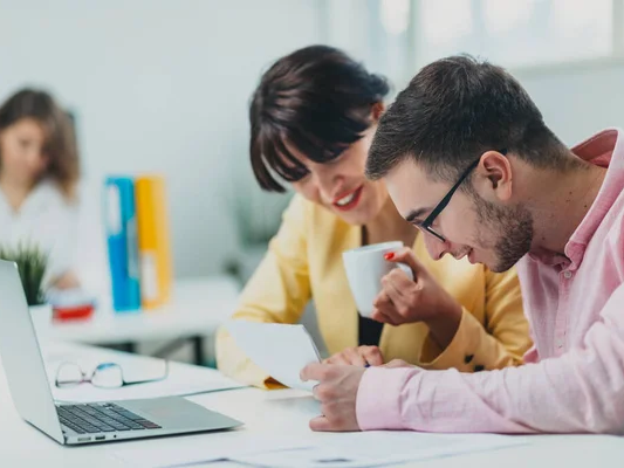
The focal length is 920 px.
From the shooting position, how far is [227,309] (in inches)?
118

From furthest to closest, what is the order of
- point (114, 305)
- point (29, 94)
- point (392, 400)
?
point (29, 94) > point (114, 305) > point (392, 400)

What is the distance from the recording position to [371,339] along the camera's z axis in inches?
76.7

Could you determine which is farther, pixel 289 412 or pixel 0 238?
pixel 0 238

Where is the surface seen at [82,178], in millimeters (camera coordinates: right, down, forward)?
(-939, -228, 3778)

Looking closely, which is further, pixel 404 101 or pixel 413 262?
pixel 413 262

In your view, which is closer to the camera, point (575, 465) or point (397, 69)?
point (575, 465)

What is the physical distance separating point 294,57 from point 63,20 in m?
2.48

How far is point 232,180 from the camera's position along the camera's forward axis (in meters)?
4.32

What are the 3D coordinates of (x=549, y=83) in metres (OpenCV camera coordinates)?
(0.82, -0.52, 3.18)

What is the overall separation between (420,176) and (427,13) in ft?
9.30

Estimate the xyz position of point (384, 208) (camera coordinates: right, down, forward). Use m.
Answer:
(0.16, -0.05, 1.97)

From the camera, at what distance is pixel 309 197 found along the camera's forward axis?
74.3 inches

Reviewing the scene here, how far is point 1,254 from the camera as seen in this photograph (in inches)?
98.2

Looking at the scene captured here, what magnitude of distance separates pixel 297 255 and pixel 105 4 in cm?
247

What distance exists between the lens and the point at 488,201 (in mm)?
1299

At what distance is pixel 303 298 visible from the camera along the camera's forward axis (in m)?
2.07

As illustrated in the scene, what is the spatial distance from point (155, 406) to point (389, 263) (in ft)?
1.55

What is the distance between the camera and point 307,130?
1.79 metres

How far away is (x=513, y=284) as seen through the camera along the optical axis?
5.87 feet

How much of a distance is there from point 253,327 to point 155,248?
1588 millimetres

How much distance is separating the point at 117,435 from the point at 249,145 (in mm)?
786

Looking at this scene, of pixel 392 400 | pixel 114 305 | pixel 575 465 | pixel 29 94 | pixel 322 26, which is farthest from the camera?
pixel 322 26
